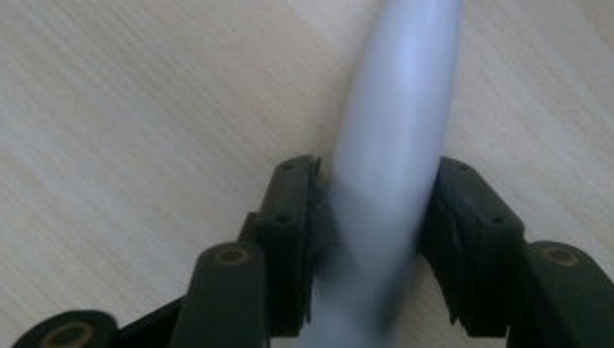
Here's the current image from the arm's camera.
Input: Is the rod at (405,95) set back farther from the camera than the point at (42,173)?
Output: No
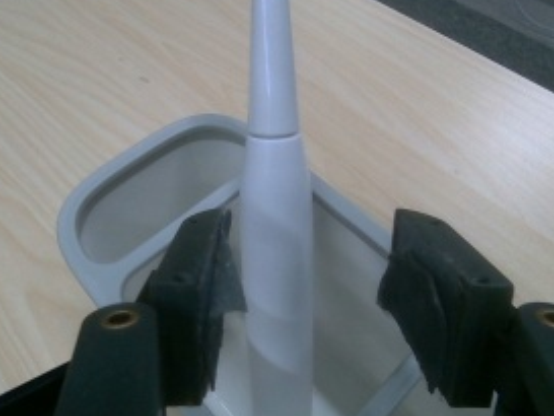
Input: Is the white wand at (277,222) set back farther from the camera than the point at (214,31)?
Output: No
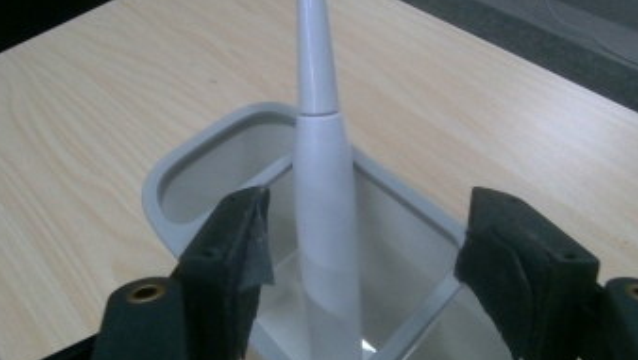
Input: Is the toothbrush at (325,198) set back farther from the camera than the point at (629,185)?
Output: No
